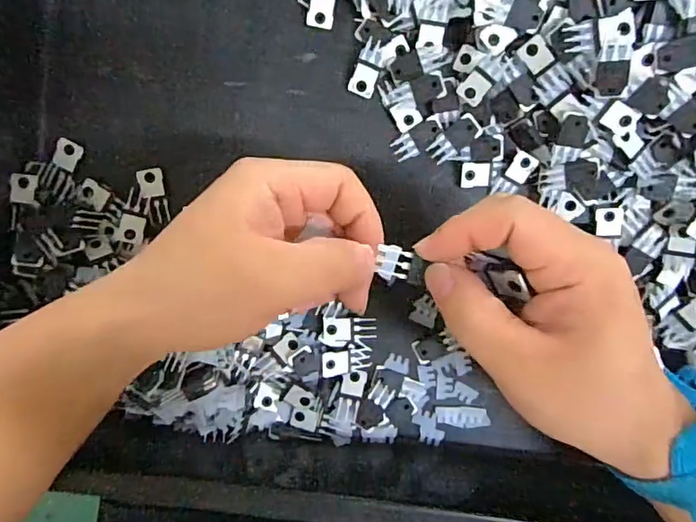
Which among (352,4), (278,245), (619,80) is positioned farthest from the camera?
(352,4)

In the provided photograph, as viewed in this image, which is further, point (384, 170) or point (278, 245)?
point (384, 170)

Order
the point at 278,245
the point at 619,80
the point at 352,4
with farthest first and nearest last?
the point at 352,4 → the point at 619,80 → the point at 278,245

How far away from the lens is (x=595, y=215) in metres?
0.314

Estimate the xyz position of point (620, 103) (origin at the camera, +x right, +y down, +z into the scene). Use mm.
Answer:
(147, -85, 274)

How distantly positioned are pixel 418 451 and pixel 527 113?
226mm

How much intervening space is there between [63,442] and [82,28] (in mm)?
234

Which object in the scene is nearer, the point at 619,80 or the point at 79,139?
the point at 619,80

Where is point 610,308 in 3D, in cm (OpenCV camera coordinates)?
(9.9, 1.8, 19.1)

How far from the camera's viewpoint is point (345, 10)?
0.306 m

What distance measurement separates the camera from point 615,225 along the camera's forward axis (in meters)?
0.312

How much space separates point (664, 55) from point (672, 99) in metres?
0.024

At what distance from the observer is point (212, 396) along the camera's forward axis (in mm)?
308

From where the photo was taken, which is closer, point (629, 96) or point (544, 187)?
point (629, 96)

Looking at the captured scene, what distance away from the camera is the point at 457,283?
211 millimetres

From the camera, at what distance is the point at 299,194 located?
21.8 cm

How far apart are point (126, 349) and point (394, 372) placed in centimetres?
18.0

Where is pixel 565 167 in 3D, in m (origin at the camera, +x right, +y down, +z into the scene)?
(0.128, -0.055, 0.299)

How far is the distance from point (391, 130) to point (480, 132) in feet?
0.177

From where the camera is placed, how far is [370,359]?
332 mm

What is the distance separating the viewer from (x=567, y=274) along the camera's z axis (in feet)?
0.631

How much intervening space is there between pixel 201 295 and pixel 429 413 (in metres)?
0.194

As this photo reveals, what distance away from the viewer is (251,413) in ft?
1.038
